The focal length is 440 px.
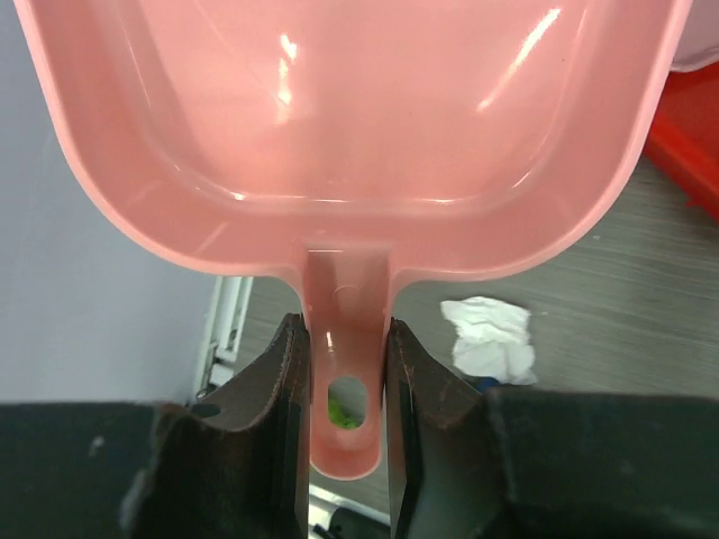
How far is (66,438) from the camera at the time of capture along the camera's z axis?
0.03 meters

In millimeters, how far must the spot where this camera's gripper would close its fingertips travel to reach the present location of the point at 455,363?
249

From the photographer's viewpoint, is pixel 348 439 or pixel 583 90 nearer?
pixel 583 90

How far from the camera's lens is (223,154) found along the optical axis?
132mm

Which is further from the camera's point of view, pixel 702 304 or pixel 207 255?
pixel 702 304

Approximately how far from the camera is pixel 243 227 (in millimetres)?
137

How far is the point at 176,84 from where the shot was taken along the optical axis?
0.12 meters

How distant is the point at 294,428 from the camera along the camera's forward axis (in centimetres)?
8.8

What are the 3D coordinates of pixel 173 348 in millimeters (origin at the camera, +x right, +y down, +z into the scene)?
(-200, 82, 471)

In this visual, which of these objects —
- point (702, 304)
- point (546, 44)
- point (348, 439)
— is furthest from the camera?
point (702, 304)

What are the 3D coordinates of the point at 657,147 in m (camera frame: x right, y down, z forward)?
(0.193, -0.081, 0.283)

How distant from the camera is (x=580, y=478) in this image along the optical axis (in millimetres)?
31

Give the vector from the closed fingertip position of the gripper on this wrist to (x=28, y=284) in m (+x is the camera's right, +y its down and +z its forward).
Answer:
(-0.226, -0.009, 0.152)

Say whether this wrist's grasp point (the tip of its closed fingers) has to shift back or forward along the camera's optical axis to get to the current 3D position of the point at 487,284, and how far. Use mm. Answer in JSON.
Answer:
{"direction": "forward", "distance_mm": 227}

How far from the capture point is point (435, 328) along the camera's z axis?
0.39m

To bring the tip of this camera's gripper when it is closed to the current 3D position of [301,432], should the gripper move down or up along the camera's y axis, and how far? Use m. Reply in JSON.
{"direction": "down", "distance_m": 0.018}

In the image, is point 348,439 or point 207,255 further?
point 348,439

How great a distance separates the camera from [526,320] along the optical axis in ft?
1.19

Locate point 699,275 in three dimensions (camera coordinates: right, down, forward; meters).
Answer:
(0.257, 0.003, 0.331)

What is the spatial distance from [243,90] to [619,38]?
0.10m

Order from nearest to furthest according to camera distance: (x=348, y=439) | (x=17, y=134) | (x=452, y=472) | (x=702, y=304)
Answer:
(x=452, y=472), (x=348, y=439), (x=17, y=134), (x=702, y=304)

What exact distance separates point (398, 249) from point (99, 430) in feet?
0.32

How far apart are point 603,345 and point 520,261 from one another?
0.949 feet

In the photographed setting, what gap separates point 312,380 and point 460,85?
3.58 inches

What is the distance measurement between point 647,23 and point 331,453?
0.475 feet

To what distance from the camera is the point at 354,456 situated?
0.15 m

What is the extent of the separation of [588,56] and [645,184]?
11.17 inches
